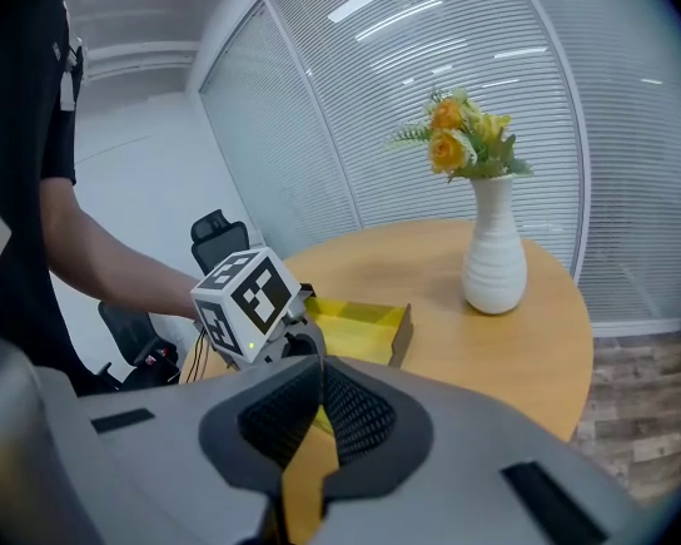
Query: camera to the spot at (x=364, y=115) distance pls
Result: around 73.9 cm
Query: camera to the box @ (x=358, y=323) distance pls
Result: around 34.6 cm
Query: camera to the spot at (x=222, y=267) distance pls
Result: around 17.1 cm
